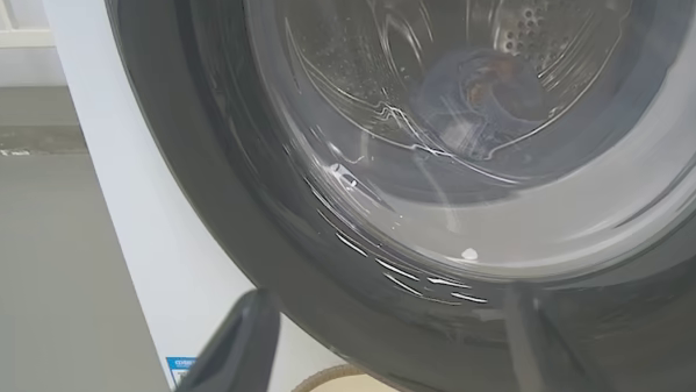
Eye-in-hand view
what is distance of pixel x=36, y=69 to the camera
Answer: 110.5 centimetres
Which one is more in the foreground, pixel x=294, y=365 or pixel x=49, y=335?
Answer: pixel x=294, y=365
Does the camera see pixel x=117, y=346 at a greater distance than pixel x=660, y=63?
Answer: yes
